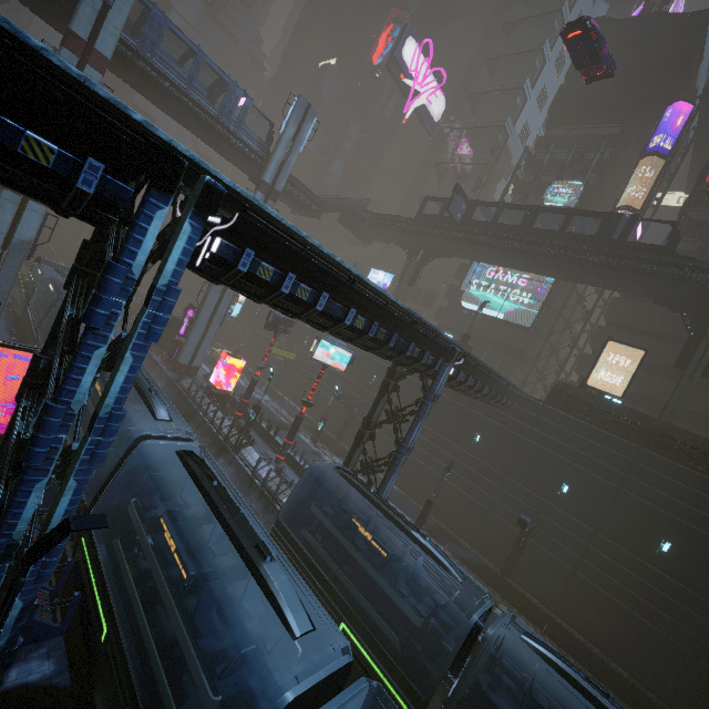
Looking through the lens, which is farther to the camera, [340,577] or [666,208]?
[666,208]

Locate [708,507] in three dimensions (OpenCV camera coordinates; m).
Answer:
(19.66, 8.52, 19.69)

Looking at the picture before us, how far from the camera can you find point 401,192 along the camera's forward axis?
60.9 metres

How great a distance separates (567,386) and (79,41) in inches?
1518

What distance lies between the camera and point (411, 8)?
227ft

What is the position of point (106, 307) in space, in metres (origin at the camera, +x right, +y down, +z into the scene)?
(-4.77, -0.91, 6.84)

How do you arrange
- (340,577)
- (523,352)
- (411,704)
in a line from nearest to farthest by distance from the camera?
(411,704) < (340,577) < (523,352)

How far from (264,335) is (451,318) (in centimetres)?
2501

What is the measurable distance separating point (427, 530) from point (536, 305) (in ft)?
85.7

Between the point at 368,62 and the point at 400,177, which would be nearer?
the point at 400,177

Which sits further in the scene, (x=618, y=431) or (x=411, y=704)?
(x=618, y=431)

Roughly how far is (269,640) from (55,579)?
26.5ft

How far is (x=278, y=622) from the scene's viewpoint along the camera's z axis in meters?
8.43

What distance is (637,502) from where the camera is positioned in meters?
21.5

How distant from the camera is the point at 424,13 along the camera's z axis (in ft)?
227

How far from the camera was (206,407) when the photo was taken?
27281 millimetres

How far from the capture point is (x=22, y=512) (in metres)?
7.19

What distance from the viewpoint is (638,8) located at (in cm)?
6869

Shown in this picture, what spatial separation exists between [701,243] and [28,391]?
47.3 metres

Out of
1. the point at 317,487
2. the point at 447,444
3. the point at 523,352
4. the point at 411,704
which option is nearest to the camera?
the point at 411,704

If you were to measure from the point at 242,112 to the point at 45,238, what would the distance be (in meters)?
73.5

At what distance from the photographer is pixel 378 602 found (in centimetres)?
1339

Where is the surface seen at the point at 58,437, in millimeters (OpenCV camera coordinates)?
(-5956, 1659, 7125)
